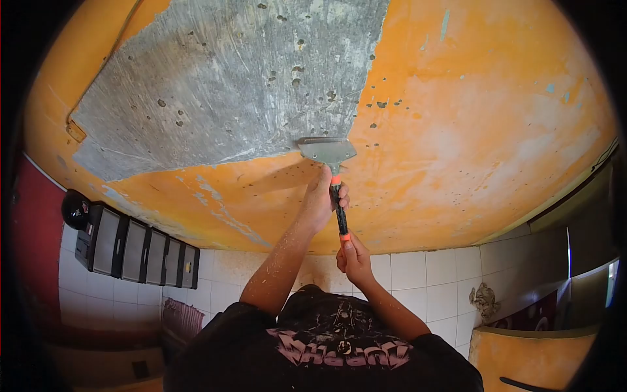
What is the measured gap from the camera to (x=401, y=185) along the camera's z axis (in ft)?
1.717

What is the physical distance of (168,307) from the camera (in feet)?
4.633

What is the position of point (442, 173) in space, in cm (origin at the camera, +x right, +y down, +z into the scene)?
(32.7, -7.8, 45.1)

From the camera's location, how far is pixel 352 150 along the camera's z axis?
0.364 metres

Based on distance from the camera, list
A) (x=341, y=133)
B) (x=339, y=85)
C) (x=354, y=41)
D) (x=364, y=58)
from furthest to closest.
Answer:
(x=341, y=133) → (x=339, y=85) → (x=364, y=58) → (x=354, y=41)

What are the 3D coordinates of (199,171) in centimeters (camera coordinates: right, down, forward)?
(-31.2, -8.5, 45.7)

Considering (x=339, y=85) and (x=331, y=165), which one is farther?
(x=331, y=165)

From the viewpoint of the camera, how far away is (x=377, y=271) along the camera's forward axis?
1.417 metres

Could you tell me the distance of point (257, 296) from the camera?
36.1 centimetres

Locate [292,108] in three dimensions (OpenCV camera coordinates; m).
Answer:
(-0.040, -0.150, 0.291)

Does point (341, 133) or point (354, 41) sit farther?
point (341, 133)

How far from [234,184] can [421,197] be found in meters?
0.572

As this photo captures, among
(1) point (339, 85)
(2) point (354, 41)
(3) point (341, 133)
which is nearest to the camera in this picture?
(2) point (354, 41)

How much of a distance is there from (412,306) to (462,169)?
1.247 meters

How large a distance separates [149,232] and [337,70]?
1504 millimetres

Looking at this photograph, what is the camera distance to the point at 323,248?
1.446 metres

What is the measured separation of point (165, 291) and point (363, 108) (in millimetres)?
2349

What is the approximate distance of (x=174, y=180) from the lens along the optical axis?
1.621 ft

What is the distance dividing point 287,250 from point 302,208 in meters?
0.087

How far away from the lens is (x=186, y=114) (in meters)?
0.278

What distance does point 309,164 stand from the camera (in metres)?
0.448

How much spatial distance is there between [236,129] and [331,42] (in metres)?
0.231
